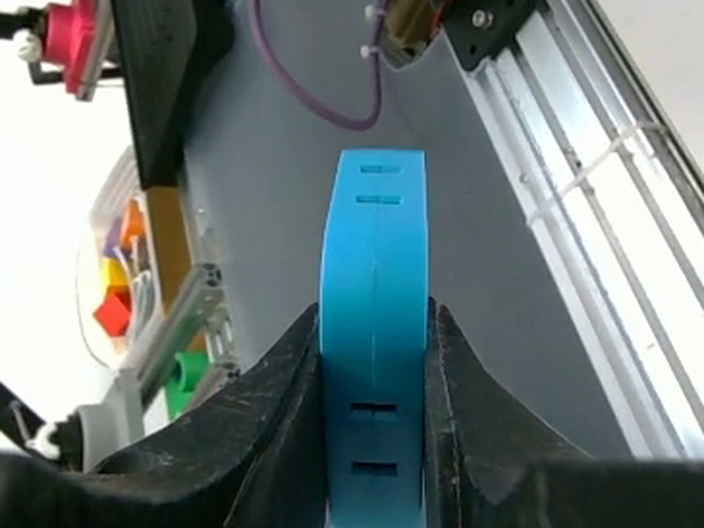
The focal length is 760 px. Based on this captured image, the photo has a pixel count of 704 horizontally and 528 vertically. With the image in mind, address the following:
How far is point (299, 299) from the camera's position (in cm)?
67.7

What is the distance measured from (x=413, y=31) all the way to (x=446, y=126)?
0.080 m

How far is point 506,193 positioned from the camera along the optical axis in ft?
1.471

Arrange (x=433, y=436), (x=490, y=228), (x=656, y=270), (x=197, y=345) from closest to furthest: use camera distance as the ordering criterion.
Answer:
(x=433, y=436), (x=656, y=270), (x=490, y=228), (x=197, y=345)

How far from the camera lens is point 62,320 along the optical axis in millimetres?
1699

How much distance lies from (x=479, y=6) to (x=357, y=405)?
0.415m

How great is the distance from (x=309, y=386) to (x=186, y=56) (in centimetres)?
82.3

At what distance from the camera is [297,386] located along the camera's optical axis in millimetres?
101

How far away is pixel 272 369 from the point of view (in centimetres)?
10.6

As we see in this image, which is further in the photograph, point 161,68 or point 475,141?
point 161,68

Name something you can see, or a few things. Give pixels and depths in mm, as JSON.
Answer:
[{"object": "plug", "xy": [373, 324], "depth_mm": 113}]

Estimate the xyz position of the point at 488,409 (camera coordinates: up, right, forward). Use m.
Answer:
(-0.017, 0.016, 0.090)

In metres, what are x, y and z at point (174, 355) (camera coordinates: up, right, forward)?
(-0.108, -0.210, 0.927)

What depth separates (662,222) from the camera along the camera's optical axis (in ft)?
1.160

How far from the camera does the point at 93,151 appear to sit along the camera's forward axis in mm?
1659

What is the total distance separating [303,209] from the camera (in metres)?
0.676

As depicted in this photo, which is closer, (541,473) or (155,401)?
(541,473)

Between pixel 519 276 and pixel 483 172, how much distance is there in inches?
2.89
